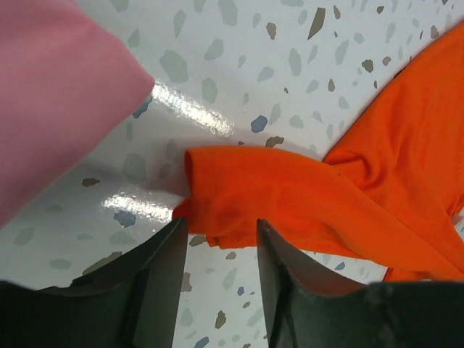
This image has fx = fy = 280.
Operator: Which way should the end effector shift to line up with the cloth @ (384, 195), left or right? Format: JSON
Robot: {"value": "right"}
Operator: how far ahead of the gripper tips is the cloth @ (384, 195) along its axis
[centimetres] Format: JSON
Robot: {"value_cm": 10.7}
